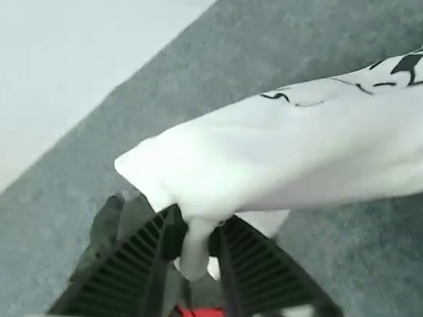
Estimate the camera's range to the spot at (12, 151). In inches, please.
approximately 19.7 inches

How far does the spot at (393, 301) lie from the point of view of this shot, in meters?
approximately 0.278 meters

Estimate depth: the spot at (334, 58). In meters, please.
approximately 0.357 meters

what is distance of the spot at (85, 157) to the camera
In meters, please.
approximately 0.474 meters

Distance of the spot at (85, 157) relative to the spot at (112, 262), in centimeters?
approximately 40.4 centimeters

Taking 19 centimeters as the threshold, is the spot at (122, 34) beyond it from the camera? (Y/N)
Y

